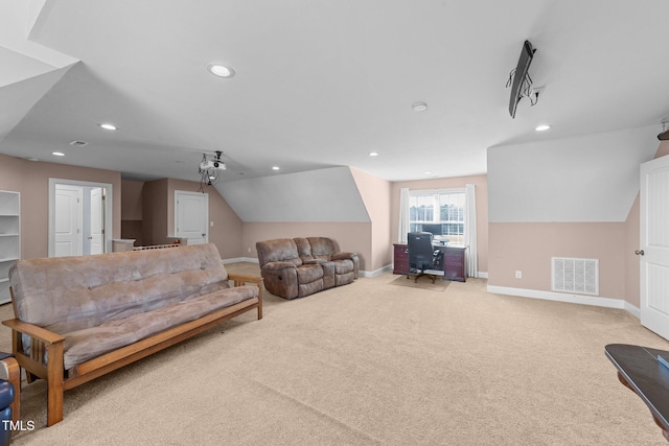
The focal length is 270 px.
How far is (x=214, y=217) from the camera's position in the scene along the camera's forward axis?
308 inches

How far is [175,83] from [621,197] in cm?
552

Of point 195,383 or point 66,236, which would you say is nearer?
point 195,383

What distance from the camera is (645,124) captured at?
3049mm

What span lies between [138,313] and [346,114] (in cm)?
281

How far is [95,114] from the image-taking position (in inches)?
111

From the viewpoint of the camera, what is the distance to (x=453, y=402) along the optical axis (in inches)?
73.7

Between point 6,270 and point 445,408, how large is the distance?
630 centimetres

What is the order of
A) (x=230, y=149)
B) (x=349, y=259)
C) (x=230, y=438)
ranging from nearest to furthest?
(x=230, y=438) < (x=230, y=149) < (x=349, y=259)

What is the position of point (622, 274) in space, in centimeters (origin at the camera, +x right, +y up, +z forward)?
(412, -73, 386)

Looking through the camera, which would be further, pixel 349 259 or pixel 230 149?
pixel 349 259

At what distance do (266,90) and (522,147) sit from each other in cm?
361

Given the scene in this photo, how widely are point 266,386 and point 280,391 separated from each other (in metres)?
0.13

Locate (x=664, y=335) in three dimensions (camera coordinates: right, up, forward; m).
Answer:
(3.47, -1.19, 2.84)

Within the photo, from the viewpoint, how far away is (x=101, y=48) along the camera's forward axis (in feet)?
5.72

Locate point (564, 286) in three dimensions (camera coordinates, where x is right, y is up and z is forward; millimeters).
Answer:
(3590, -993, 4207)

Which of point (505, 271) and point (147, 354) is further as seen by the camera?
point (505, 271)

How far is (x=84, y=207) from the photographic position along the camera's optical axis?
6152mm

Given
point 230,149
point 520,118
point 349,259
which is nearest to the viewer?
point 520,118

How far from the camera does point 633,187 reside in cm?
358

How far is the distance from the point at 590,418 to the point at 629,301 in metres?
3.12

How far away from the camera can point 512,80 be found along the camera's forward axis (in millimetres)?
2039

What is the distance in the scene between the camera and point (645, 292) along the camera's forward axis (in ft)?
10.3
